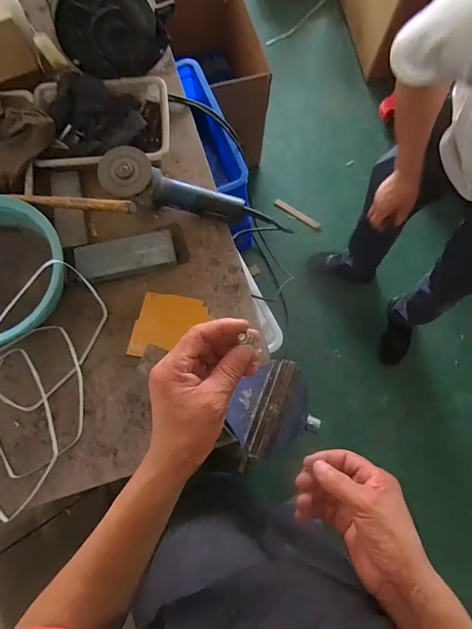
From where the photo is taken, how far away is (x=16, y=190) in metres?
0.810

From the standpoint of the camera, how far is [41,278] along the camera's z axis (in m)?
0.682

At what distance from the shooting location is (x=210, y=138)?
3.925 ft

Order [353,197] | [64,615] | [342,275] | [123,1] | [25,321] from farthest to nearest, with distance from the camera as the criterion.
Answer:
1. [353,197]
2. [342,275]
3. [123,1]
4. [25,321]
5. [64,615]

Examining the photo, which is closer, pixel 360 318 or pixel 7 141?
pixel 7 141

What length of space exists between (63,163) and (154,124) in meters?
0.231

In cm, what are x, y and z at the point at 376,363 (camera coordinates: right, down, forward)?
(57.3, 20.1, 149.5)

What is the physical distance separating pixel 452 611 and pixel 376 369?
4.107 ft

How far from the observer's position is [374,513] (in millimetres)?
330

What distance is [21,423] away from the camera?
2.365 ft

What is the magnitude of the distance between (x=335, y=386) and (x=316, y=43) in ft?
5.887

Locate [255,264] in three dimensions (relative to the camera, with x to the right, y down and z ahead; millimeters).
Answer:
(84, -219, 1614)

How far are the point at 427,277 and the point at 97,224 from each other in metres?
0.990

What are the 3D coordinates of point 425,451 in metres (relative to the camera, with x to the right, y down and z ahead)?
(0.857, 0.621, 1.665)

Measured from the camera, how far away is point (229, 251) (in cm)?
80.2

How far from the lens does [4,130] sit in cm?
78.2

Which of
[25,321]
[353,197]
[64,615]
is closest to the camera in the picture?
[64,615]

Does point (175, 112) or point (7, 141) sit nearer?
point (7, 141)

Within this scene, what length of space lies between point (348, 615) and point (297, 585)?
0.205 feet

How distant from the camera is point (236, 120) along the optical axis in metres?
1.432

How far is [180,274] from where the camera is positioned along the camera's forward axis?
792mm

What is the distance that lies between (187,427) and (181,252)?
0.549 m

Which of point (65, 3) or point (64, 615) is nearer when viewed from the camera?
point (64, 615)
